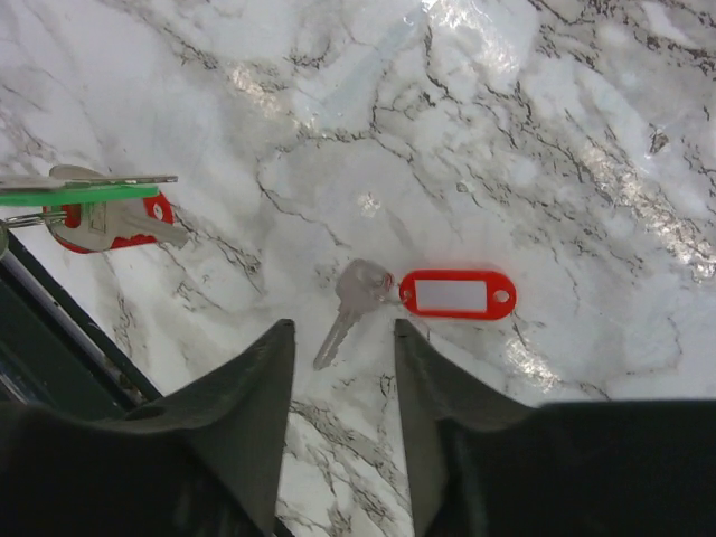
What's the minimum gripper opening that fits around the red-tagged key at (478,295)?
about 2.2 centimetres
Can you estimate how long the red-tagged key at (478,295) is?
about 5.0 centimetres
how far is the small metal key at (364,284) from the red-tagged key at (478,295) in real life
about 5.2 centimetres
